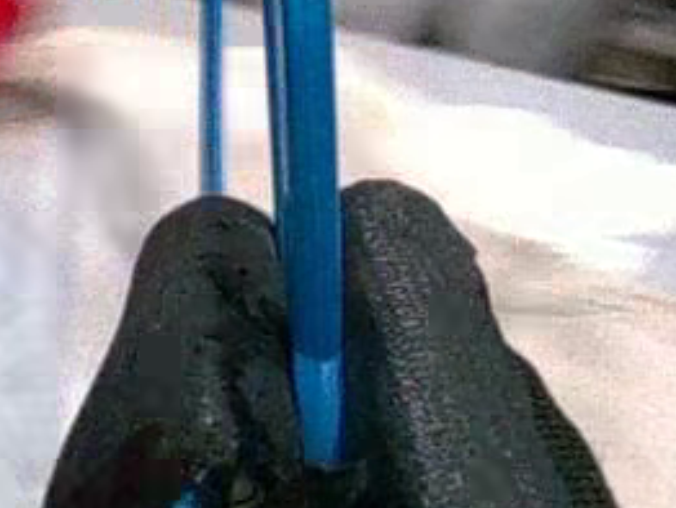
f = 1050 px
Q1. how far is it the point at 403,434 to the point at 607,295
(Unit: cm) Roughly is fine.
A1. Going straight from the point at 403,434 to the point at 607,295 covers 34 centimetres.

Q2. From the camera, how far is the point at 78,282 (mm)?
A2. Relative to the camera, the point at 78,282 sits at a depth of 307 millimetres.

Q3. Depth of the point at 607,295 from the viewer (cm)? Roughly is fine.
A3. The point at 607,295 sits 39 centimetres from the camera.

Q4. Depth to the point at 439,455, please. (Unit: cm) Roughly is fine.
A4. In this image, the depth of the point at 439,455 is roughly 6 centimetres.

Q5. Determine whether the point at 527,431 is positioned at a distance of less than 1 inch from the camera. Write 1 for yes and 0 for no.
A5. 0

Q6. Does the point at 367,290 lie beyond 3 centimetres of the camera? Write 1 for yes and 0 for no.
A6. 1

